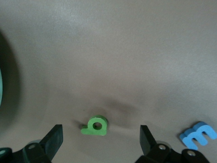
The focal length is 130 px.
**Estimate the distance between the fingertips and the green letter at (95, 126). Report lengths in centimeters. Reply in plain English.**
About 1.1 centimeters straight-line.

